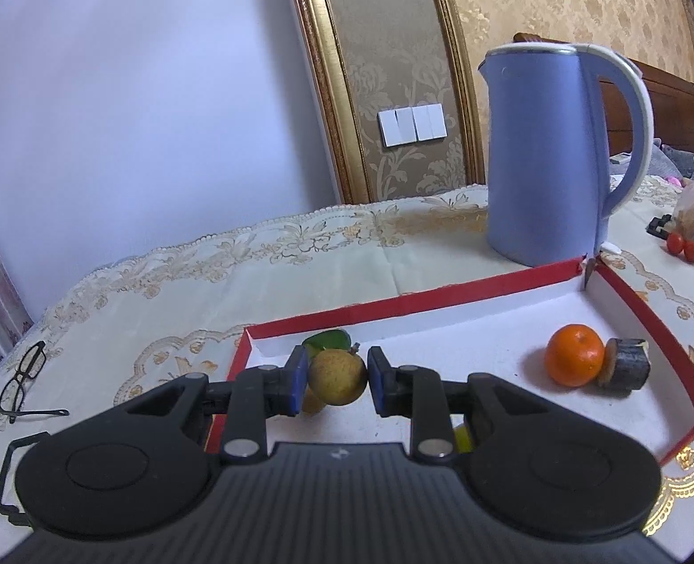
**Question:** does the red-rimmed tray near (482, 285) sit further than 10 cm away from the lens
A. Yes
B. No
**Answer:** A.

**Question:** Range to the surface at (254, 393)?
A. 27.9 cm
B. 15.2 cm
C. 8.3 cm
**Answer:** C.

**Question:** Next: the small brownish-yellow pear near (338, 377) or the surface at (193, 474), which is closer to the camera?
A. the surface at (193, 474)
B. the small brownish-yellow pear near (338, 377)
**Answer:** A.

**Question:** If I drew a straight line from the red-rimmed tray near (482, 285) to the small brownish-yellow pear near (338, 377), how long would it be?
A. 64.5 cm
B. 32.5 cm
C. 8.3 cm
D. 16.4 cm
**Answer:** D.

